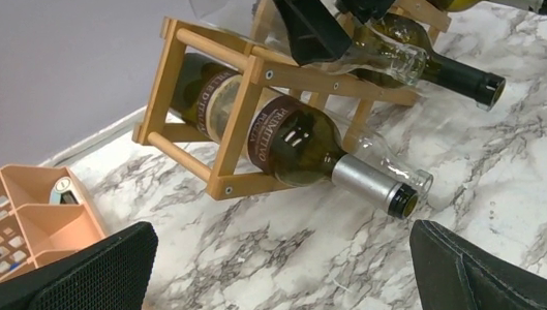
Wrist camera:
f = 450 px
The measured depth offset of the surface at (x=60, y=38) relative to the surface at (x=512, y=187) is 11.1cm.
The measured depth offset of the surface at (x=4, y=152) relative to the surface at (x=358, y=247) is 16.7cm.
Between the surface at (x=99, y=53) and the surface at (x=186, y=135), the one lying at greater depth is the surface at (x=99, y=53).
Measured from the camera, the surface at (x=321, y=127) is 38.8cm away.
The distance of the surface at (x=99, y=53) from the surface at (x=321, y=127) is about 40.6cm.
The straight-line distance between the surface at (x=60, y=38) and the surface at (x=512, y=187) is 60.0cm.
